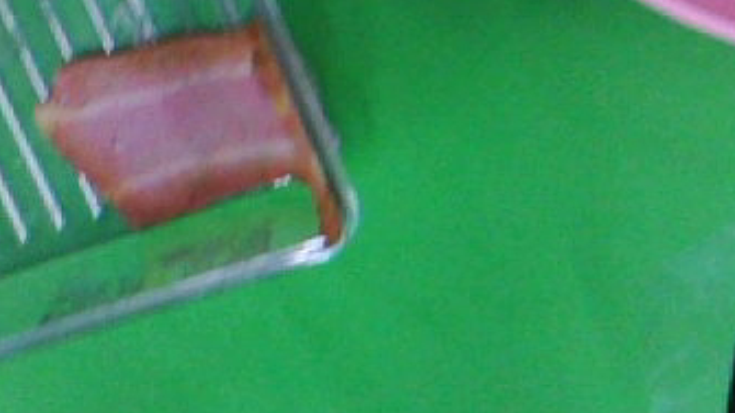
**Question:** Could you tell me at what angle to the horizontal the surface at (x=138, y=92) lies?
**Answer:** around 3 degrees

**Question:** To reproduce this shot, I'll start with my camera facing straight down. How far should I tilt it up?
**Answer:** around 18 degrees

